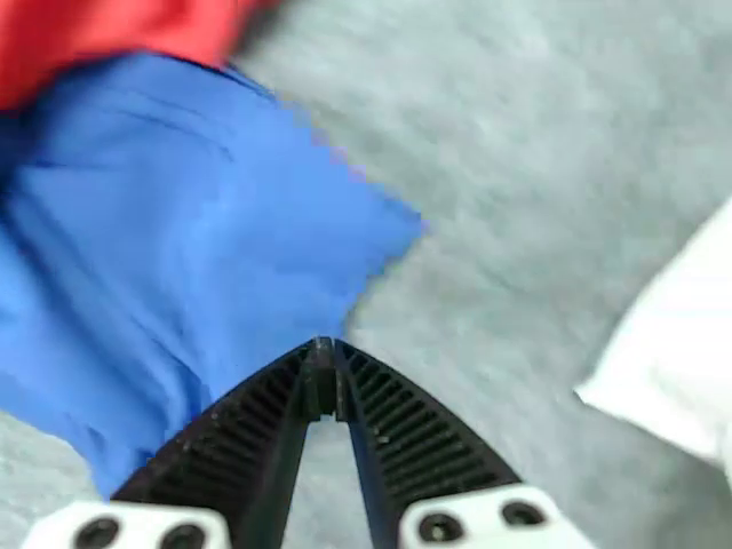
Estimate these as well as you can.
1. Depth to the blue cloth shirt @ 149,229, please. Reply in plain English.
The blue cloth shirt @ 149,229 sits about 15.6 cm away.
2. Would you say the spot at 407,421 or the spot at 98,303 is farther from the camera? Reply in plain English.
Farther: the spot at 98,303
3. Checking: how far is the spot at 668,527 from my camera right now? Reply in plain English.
Around 19.8 cm.
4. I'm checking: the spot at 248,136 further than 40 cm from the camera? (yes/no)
No.
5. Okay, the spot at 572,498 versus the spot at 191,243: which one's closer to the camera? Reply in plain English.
The nearer one is the spot at 191,243.
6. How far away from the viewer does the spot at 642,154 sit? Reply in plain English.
Maybe 14.6 cm.
